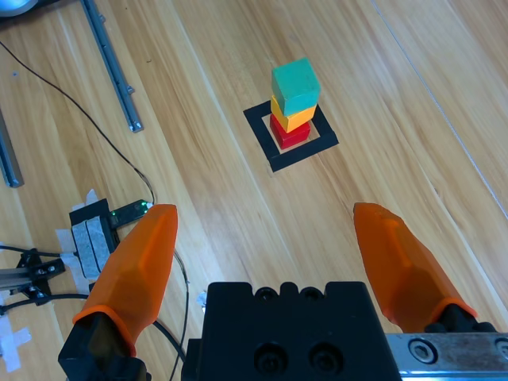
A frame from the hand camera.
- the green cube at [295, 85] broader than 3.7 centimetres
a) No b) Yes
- b
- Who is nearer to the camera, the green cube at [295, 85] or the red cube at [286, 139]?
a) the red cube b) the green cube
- b
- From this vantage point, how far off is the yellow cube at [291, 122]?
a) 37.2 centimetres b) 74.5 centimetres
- a
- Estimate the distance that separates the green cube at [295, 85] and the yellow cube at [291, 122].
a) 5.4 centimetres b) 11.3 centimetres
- a
